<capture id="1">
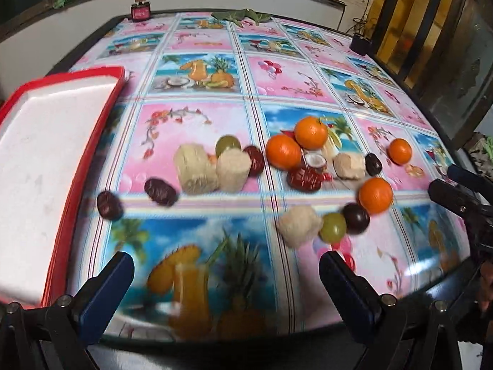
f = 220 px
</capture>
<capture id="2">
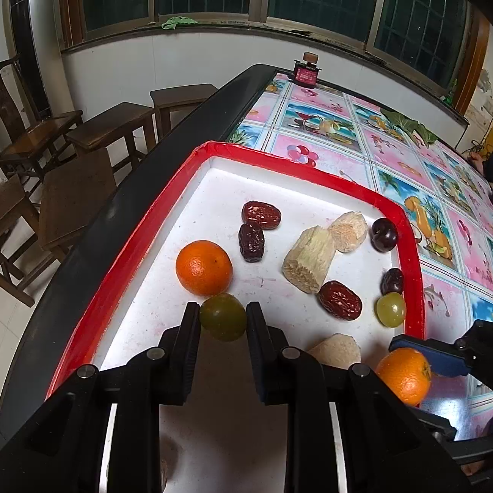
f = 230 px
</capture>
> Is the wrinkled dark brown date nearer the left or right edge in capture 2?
right
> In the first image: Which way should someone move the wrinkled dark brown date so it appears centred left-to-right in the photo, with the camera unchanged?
right
